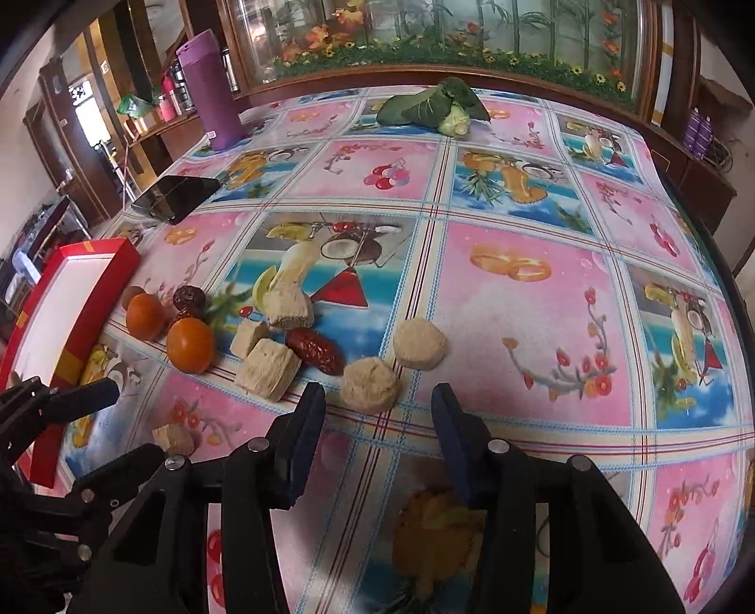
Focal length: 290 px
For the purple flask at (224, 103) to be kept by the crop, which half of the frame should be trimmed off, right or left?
right

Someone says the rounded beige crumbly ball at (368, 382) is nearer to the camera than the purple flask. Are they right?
yes

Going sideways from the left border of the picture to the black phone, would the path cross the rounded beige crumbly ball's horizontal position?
no

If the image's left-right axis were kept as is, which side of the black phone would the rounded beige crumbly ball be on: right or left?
right

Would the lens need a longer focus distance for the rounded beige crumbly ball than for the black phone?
no

